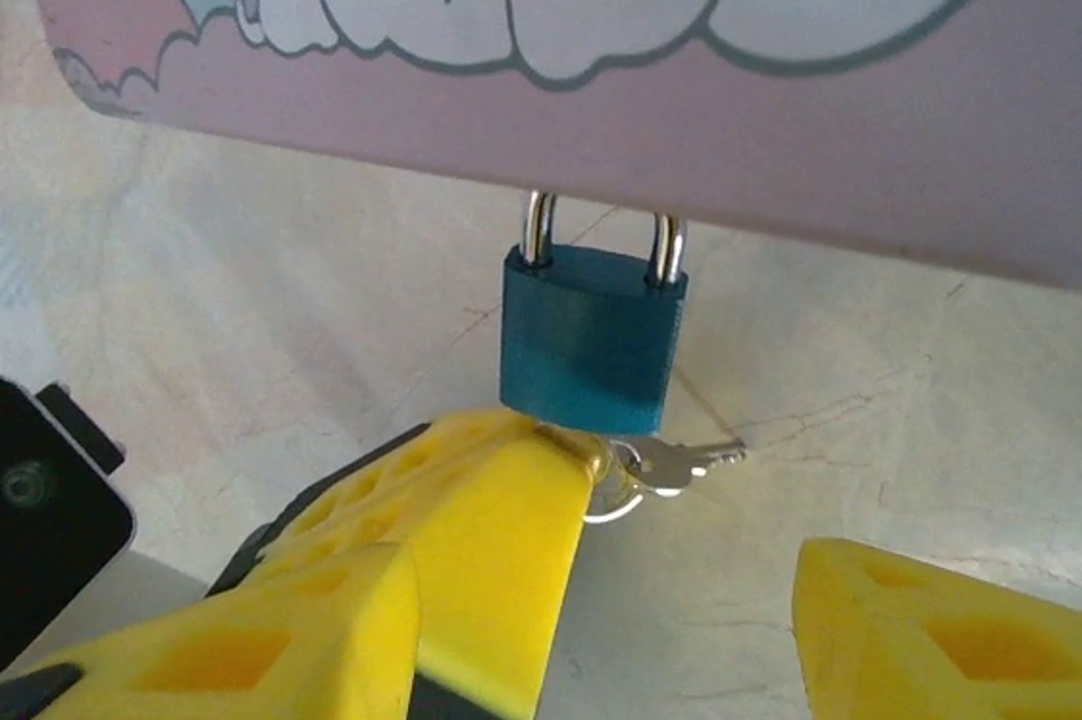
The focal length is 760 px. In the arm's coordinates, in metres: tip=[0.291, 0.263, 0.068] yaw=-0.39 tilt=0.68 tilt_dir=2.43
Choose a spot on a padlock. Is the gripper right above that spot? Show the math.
Padlock: at (593, 335)
Going straight down, the gripper lands at: (798, 420)
Gap right in the image ~ -0.010 m
Gap up in the image ~ 0.026 m
Image right, in the arm's axes = (cos(yaw), sin(yaw)) = (cos(-0.39), sin(-0.39)) = (0.925, -0.380)
Image up, in the arm's axes = (-sin(yaw), cos(yaw)) = (0.380, 0.925)
Move = gap right * image right + gap up * image up = -0.010 * (0.925, -0.380) + 0.026 * (0.380, 0.925) = (0.001, 0.028) m
New position = tip + move = (0.291, 0.263) + (0.001, 0.028) = (0.292, 0.291) m
Distance to move = sqrt(0.001**2 + 0.028**2) = 0.028 m
Lined up (within 0.02 m)? 0.028 >= 0.02, so no
